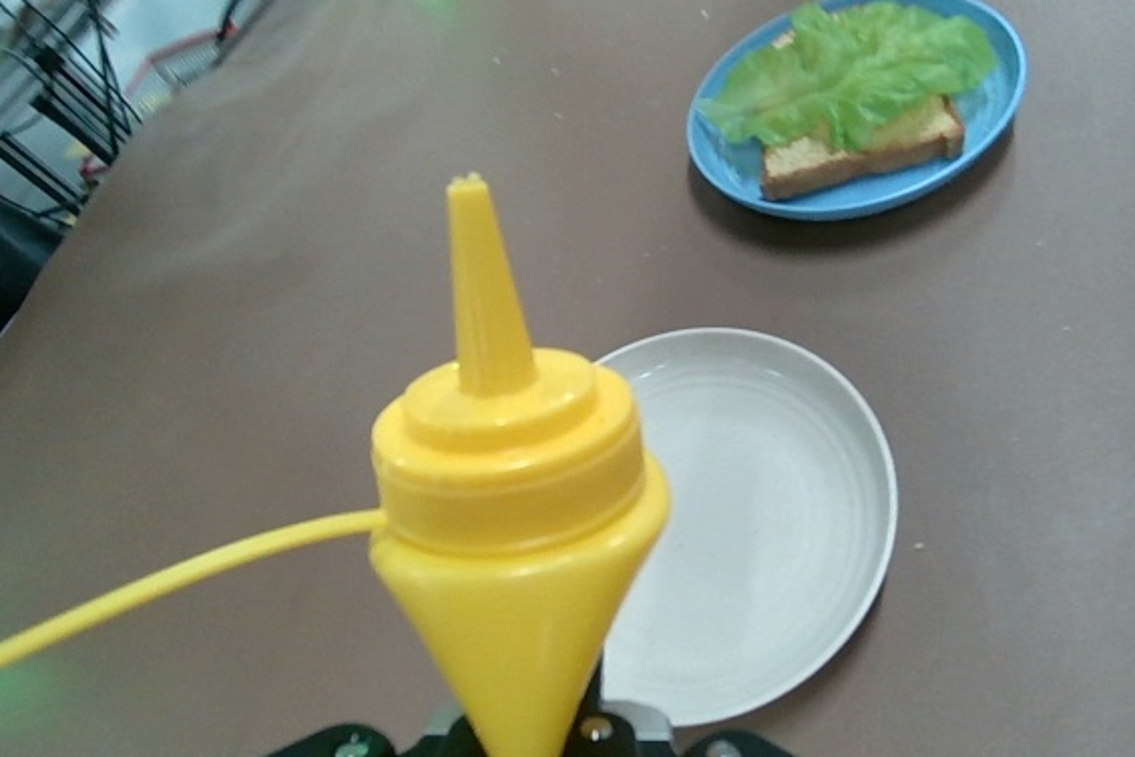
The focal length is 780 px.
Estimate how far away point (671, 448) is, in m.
0.400
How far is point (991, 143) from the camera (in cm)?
44.2
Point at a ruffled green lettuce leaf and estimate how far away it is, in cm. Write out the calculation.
Pixel: (860, 65)
Endpoints: (728, 75), (985, 75)
Apparent size = 985 - 728 = 257 px
Physical size ≈ 15.0 cm
Distance = focal length * physical size / apparent size = 780 * 15.0 / 257 = 45.5 cm
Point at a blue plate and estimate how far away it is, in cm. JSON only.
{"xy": [730, 165], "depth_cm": 47.9}
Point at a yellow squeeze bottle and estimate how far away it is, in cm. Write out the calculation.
Pixel: (525, 500)
Endpoints: (377, 483), (640, 565)
Apparent size = sqrt((640 - 377)^2 + (565 - 483)^2) = 275 px
Physical size ≈ 4.0 cm
Distance = focal length * physical size / apparent size = 780 * 4.0 / 275 = 11.3 cm
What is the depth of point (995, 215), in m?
0.415
